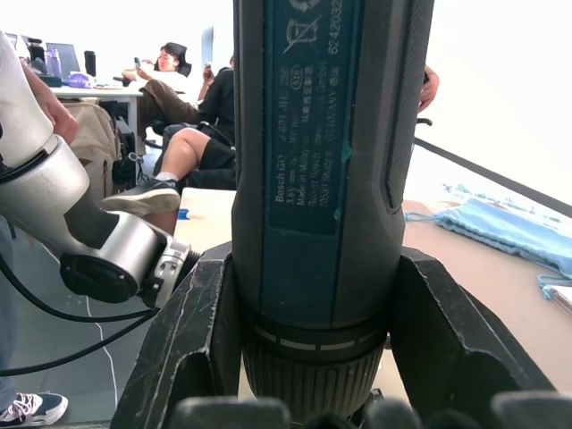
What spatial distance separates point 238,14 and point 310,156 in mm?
28

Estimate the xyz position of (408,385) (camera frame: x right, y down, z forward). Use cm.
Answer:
(2.7, 3.7, 7.5)

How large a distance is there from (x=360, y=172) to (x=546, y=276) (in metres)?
0.687

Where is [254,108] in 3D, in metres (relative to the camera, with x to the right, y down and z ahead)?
(-0.005, -0.018, 0.061)

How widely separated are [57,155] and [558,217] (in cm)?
100.3

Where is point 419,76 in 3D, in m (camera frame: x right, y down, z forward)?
(0.023, -0.023, 0.061)

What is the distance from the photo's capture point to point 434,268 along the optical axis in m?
0.072

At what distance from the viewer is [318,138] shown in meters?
0.059

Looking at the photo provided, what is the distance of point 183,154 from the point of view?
4.528 ft

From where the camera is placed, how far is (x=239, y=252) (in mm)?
74

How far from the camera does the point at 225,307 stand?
2.74 inches

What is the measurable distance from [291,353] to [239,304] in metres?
0.016

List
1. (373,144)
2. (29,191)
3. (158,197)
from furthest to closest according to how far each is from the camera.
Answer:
(158,197), (29,191), (373,144)

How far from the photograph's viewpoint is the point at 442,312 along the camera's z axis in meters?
0.061

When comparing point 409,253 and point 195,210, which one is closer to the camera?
point 409,253

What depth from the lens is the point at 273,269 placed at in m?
0.069

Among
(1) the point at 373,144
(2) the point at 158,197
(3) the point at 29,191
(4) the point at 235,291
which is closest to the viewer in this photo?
(1) the point at 373,144

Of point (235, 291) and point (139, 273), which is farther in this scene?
point (139, 273)

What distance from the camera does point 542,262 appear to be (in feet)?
2.042

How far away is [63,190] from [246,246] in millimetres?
249

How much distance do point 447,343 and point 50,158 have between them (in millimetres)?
283

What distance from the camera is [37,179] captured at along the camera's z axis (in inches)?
9.72

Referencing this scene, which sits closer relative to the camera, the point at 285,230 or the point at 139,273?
the point at 285,230
